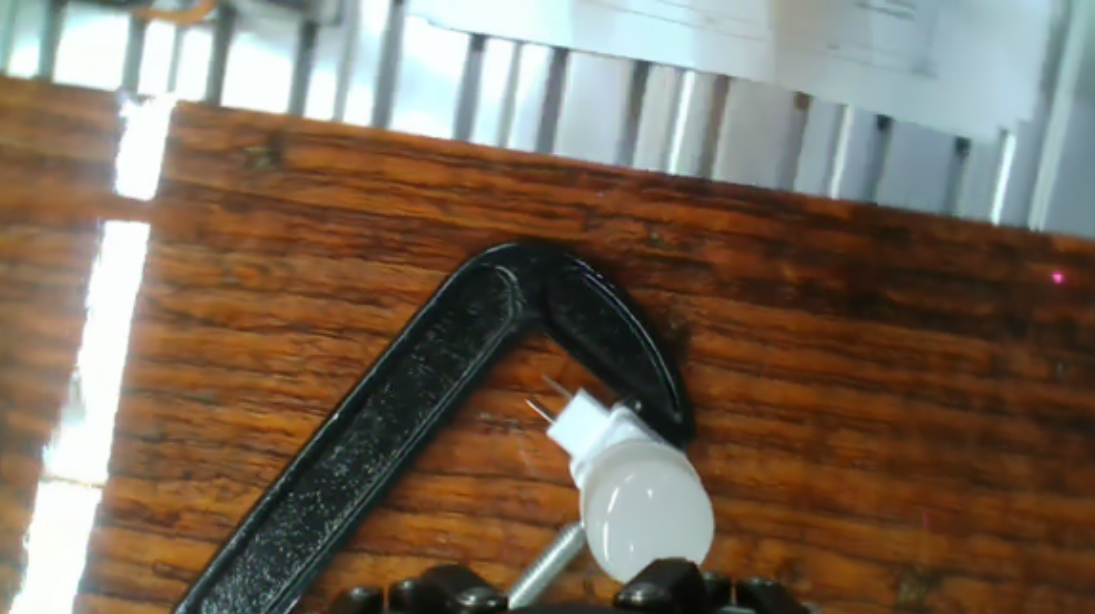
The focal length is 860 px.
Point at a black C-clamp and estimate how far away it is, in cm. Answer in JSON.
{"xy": [523, 288], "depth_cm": 40.3}
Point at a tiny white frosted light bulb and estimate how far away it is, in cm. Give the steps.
Position in the image: (645, 506)
Edges: (580, 499), (688, 459)
Apparent size = sqrt((688 - 580)^2 + (499 - 459)^2) = 115 px
Actual size ≈ 4.4 cm
Distance from the camera = focal length * actual size / apparent size = 860 * 4.4 / 115 = 32.9 cm
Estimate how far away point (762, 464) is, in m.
0.424
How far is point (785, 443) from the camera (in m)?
0.424
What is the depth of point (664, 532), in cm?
32.0
